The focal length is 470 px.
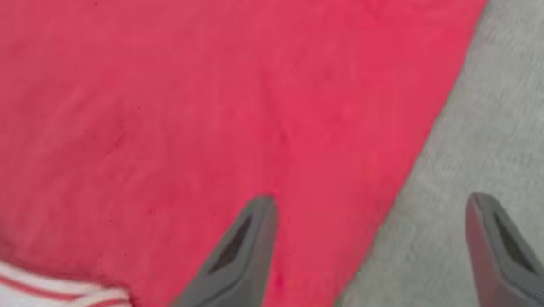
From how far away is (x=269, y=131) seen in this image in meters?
0.240

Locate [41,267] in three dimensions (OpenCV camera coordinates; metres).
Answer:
(-0.104, 0.052, 0.240)

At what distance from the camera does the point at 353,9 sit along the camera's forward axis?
0.863 ft

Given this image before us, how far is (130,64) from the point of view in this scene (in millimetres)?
284

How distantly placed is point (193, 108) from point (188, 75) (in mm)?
23

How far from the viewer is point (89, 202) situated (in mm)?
249

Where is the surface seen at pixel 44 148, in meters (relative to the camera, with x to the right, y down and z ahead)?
(-0.116, -0.003, 0.269)

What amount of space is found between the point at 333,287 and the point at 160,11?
0.199 metres

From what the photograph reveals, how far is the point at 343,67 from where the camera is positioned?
24.6 centimetres

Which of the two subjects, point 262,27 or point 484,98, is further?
point 262,27

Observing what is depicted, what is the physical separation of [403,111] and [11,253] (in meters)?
0.197

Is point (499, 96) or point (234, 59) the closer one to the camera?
point (499, 96)

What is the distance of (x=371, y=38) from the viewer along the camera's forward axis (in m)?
0.251

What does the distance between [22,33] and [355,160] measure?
22.9cm

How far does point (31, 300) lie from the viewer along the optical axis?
0.220m

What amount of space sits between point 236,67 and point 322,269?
122 millimetres

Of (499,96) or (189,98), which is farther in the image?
(189,98)

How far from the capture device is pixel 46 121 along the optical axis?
0.911 ft

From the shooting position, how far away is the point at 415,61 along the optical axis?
0.236 meters

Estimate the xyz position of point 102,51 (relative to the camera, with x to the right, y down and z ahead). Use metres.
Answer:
(-0.098, -0.060, 0.295)

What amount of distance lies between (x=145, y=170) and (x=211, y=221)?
47 millimetres
